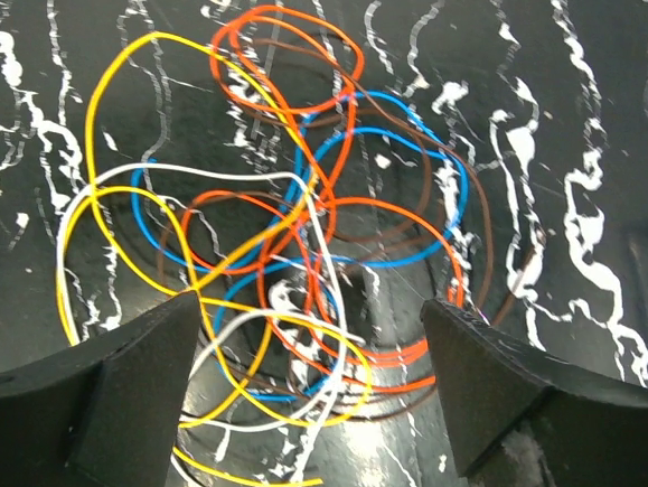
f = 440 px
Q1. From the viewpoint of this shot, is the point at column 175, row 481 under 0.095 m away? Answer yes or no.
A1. No

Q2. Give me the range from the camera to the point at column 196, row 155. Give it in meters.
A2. Around 0.228 m.

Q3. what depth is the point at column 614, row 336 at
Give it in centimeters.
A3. 24.3 cm, roughly.

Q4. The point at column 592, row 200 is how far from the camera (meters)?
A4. Estimated at 0.246 m.

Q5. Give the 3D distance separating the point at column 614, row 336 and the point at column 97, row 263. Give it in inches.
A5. My estimate is 11.1 in.

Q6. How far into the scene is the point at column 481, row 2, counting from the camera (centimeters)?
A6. I'd estimate 24.6 cm.

